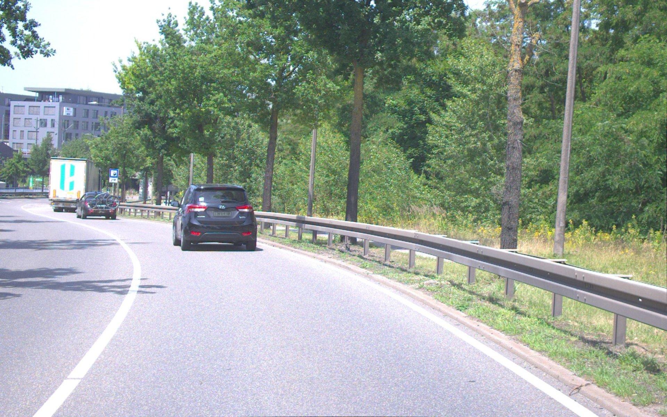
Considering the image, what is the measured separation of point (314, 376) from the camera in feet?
31.6

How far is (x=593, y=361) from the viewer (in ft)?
33.1

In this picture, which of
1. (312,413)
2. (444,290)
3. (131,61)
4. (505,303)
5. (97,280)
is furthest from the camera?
(131,61)

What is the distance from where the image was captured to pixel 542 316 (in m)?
13.4

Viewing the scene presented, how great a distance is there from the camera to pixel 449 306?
14643 millimetres

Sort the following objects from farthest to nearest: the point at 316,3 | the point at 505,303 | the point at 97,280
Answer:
the point at 316,3
the point at 97,280
the point at 505,303

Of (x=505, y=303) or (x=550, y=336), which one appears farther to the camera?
(x=505, y=303)

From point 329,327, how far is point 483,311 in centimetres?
191

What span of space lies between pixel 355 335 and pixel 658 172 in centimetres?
2314

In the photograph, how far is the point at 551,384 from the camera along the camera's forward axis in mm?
9395

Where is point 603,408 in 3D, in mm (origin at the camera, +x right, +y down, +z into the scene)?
(1913, 1425, 8359)

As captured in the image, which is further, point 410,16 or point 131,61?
point 131,61

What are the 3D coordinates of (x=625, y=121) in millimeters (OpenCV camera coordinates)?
(8610, -2403, 34856)

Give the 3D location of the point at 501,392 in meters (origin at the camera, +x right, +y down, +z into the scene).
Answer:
(1.29, 1.42, 9.01)

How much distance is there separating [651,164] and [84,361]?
26199 millimetres

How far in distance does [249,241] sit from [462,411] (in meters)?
19.2

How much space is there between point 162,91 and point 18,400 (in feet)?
150

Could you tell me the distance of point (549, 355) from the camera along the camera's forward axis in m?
10.5

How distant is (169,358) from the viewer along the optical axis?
10.7m

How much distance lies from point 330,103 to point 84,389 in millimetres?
30580

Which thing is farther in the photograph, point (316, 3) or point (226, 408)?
point (316, 3)

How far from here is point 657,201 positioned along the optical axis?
35.1 metres

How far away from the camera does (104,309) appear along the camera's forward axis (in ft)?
48.4
